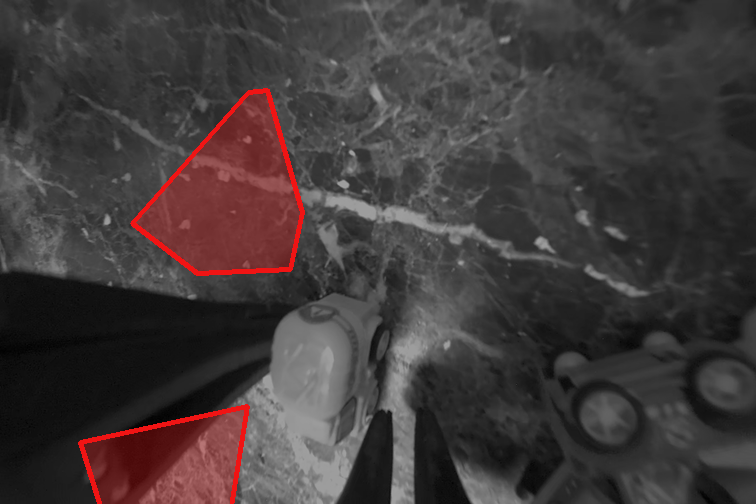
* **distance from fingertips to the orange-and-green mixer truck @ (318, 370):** 3.6 cm
